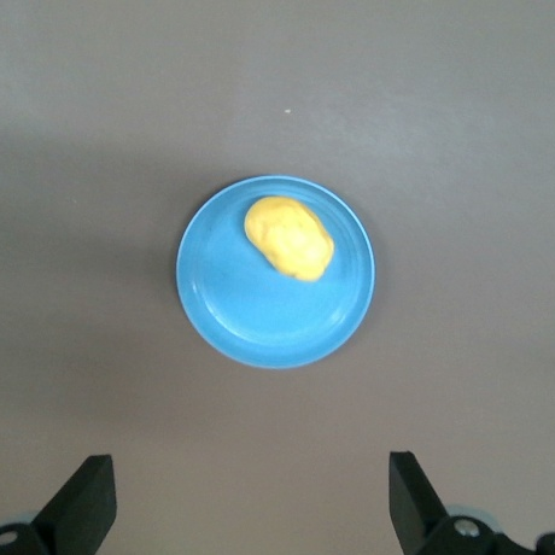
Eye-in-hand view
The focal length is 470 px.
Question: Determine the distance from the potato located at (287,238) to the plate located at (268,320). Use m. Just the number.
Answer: 0.106

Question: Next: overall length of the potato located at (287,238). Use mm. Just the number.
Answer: 90

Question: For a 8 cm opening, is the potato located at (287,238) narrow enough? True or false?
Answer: True.

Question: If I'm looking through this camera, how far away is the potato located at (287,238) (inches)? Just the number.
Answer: 16.5

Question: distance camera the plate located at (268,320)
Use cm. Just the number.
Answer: 48.9

